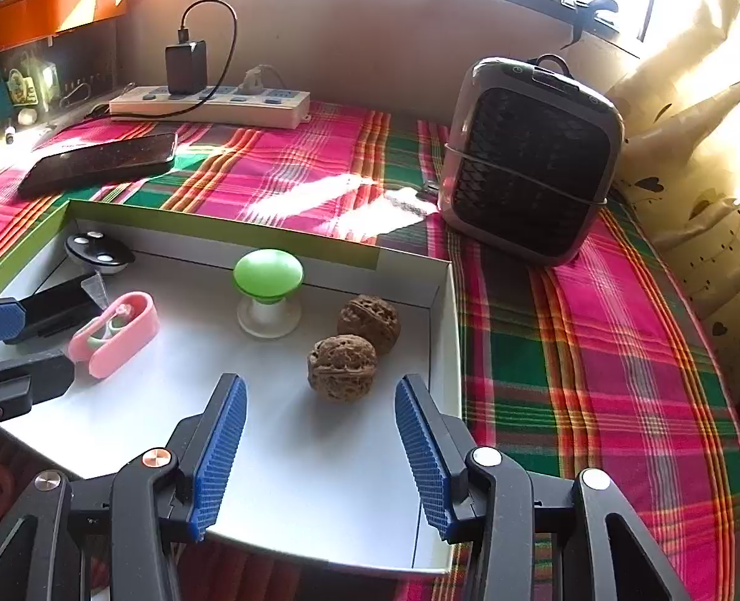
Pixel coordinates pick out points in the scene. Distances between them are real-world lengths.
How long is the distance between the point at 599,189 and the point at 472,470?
0.217 m

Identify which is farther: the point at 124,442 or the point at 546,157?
the point at 546,157

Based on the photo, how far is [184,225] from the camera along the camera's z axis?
19.3 centimetres

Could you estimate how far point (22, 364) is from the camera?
0.279 ft

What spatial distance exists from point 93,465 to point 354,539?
0.366ft

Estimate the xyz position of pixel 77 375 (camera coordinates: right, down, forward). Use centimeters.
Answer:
(-14.1, 3.9, 14.5)

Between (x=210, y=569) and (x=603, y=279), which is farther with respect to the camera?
(x=603, y=279)

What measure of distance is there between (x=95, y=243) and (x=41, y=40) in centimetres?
44.5

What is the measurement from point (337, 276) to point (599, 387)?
17.4 centimetres

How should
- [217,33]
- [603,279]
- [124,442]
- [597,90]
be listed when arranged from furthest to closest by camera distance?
1. [217,33]
2. [597,90]
3. [603,279]
4. [124,442]

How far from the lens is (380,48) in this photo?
0.437 meters

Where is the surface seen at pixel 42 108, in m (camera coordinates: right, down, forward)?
(-0.474, -0.287, 0.356)

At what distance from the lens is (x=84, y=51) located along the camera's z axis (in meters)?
0.370

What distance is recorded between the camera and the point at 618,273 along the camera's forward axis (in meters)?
0.297

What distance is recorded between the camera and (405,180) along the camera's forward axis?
13.18 inches

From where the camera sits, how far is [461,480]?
2.94 inches

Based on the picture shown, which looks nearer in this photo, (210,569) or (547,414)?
(210,569)

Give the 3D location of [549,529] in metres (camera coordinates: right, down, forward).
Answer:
(0.042, 0.051, 0.068)

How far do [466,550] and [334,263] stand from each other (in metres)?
0.154

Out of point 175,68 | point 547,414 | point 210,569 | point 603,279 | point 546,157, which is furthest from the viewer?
point 175,68

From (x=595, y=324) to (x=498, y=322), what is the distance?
85 mm

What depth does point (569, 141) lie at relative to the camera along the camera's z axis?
8.04 inches

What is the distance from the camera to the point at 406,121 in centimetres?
45.9
